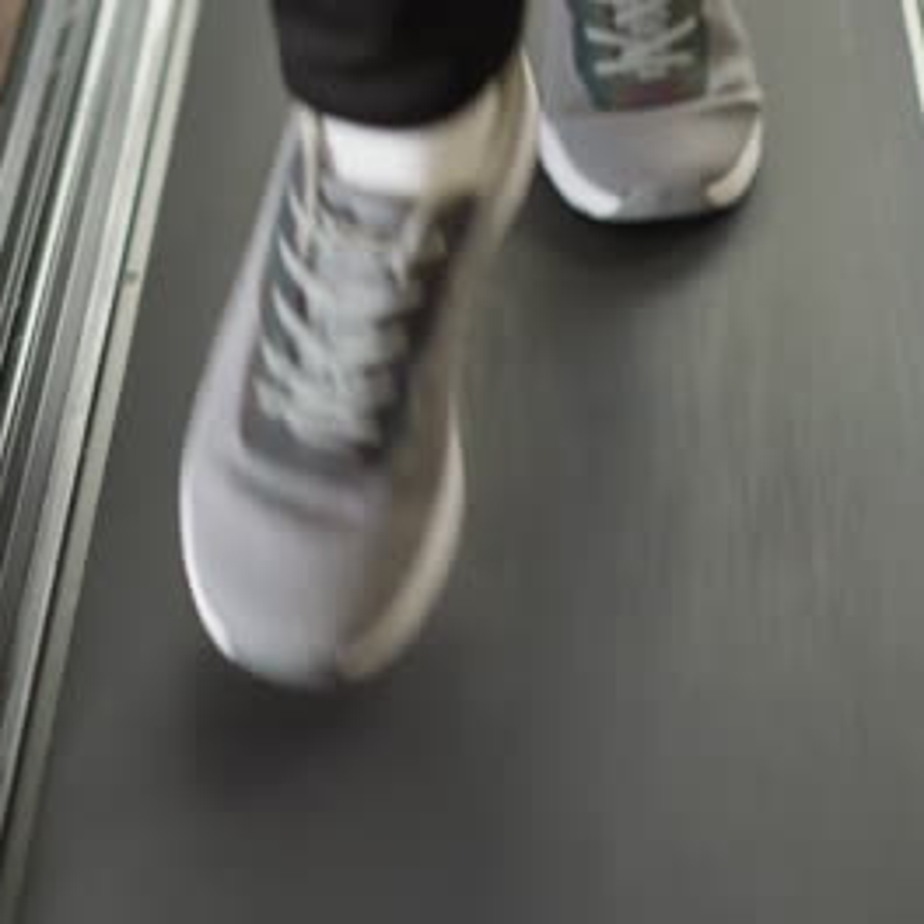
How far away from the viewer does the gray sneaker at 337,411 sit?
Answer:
~77 centimetres
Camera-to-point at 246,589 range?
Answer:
~79 centimetres
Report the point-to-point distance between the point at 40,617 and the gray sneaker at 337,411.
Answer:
~17 centimetres
